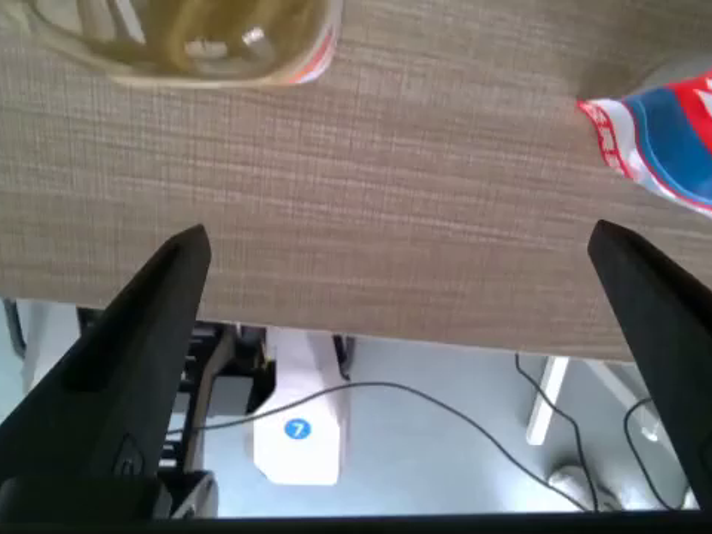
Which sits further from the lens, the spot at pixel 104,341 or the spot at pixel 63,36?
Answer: The spot at pixel 63,36
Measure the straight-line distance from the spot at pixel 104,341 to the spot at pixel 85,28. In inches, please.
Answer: 6.0 inches
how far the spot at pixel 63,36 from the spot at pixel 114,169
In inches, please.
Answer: 2.0 inches
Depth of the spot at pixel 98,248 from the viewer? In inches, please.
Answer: 8.2 inches
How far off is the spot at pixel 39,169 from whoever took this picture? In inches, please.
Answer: 7.7 inches
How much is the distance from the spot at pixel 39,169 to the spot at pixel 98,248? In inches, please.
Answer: 1.5 inches
